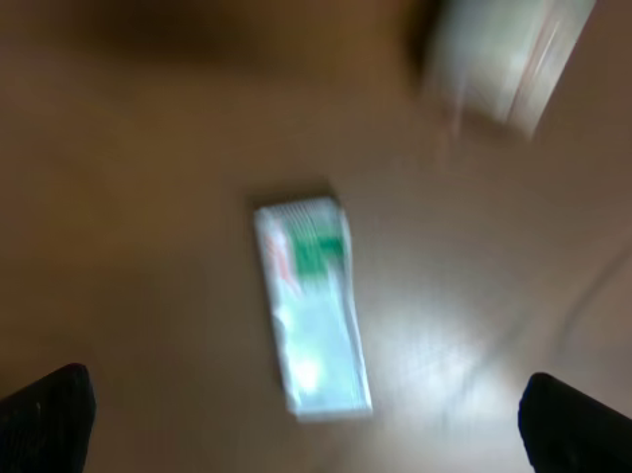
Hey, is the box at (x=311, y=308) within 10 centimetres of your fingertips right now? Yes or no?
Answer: no
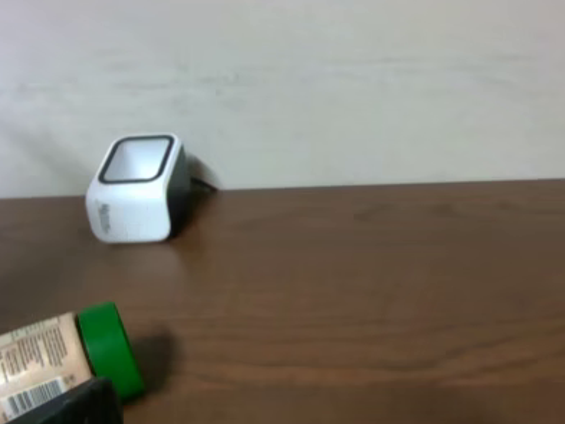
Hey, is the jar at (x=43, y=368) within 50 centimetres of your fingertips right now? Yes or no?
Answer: yes
